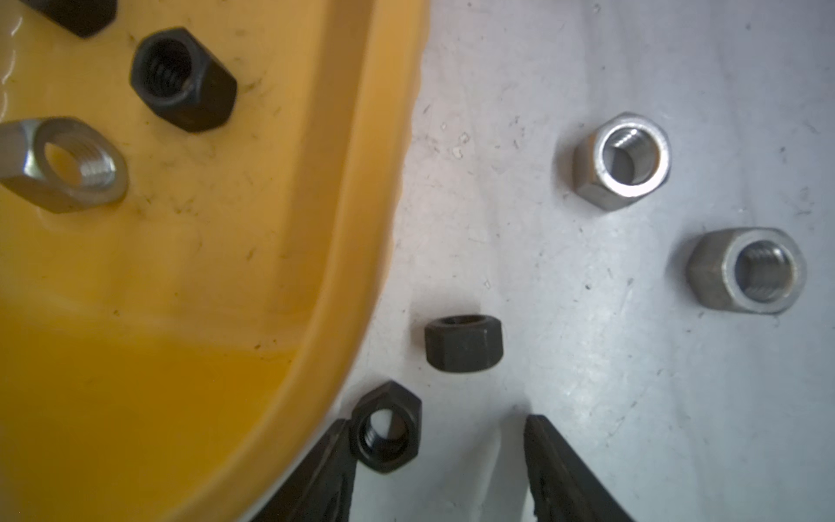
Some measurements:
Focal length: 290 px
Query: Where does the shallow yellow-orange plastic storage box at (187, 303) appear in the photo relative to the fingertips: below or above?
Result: above
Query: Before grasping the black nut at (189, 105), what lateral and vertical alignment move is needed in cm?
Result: 6.8 to the left and 8.7 up
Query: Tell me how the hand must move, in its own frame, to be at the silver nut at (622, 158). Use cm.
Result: 6.1 to the right, 7.3 up and 3.4 forward
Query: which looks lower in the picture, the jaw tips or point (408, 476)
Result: point (408, 476)
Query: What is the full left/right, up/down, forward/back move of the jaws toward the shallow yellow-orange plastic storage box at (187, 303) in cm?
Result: 7.8 to the left, 3.4 up and 1.6 forward
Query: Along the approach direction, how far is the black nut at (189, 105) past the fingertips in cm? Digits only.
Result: 3.1
